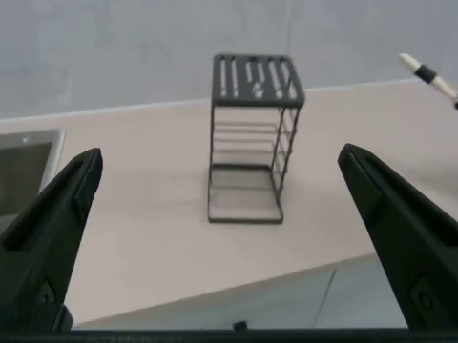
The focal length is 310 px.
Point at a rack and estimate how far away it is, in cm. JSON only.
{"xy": [249, 133], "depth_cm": 71.0}
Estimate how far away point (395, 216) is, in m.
0.09
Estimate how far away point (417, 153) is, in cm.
65.4
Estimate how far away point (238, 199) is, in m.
0.51
